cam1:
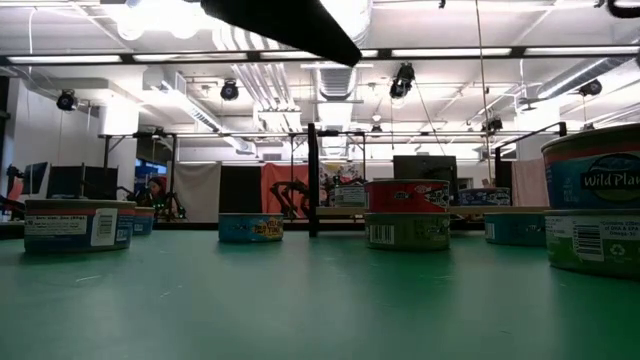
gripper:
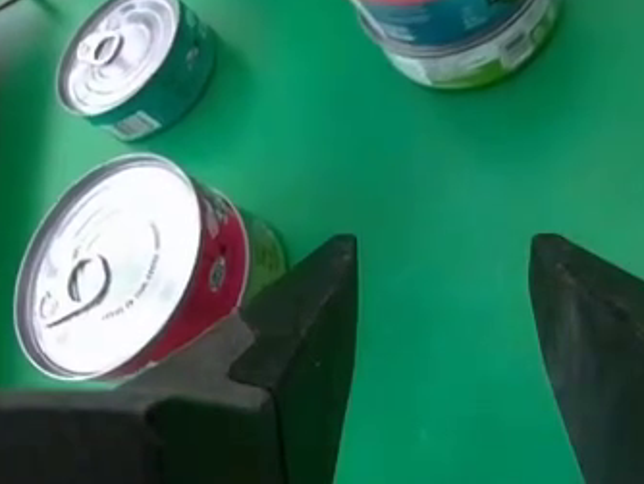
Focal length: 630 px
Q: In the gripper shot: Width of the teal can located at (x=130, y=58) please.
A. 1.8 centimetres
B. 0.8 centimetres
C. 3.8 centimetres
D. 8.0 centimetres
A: D.
